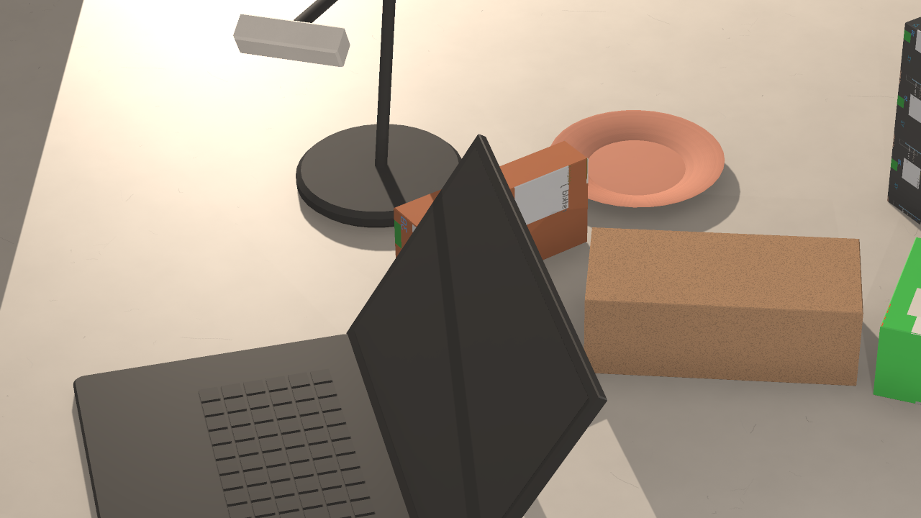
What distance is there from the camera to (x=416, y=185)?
2.318 meters

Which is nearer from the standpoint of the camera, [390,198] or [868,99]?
[390,198]

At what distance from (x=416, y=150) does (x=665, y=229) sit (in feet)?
0.834

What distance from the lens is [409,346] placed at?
6.707 ft

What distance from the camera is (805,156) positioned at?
2379mm

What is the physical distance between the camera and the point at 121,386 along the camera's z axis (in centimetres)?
209.3

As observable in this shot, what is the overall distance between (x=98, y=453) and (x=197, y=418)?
3.45 inches

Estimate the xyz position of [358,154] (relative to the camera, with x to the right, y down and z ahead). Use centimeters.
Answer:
(-9.6, -9.9, 236.2)

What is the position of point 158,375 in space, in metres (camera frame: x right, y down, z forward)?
(-0.254, 0.098, 2.105)

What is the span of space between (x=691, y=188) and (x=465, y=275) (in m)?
0.386

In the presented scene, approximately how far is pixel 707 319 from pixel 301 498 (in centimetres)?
37.2

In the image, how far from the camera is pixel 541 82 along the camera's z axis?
2495 mm

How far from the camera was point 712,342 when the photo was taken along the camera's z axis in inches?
82.02

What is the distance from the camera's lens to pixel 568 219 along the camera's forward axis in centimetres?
224.1

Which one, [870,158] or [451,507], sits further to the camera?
[870,158]

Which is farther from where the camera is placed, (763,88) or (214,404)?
(763,88)

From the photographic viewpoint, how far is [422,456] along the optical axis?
77.46 inches
